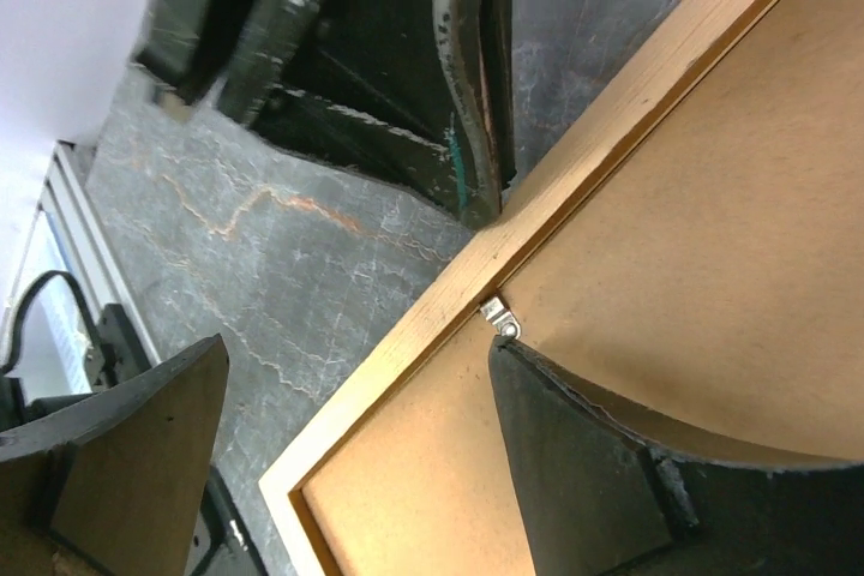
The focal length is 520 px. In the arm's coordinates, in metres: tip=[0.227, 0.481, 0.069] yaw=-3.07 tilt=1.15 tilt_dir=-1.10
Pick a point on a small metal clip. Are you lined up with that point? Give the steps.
Small metal clip: pixel (497, 312)
Going straight down, the gripper lands at: (433, 347)
Error right in the picture ≈ 0.022 m
Error up in the picture ≈ 0.011 m
Picture right, in the arm's axes = (cos(yaw), sin(yaw)) = (cos(-3.07), sin(-3.07)) = (-0.997, -0.072)
Picture up, in the arm's axes = (-sin(yaw), cos(yaw)) = (0.072, -0.997)
Move = error right × picture right + error up × picture up = 0.022 × (-0.997, -0.072) + 0.011 × (0.072, -0.997) = (-0.021, -0.013) m
New position = tip + move = (0.227, 0.481) + (-0.021, -0.013) = (0.206, 0.468) m
Distance to move = √((-0.021)² + (-0.013)²) = 0.025 m
Lined up (within 0.02 m)? 0.025 ≥ 0.02, so no
